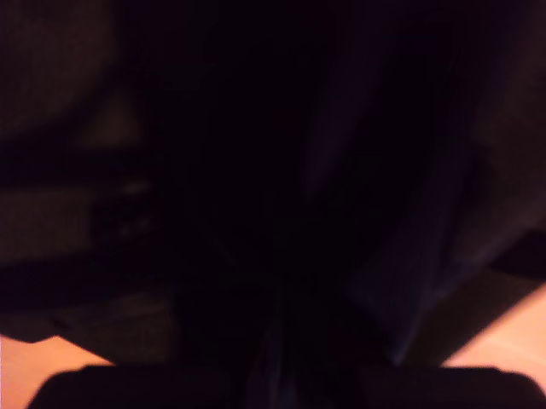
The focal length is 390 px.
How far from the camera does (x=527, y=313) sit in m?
0.133

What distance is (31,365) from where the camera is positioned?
19.3 cm
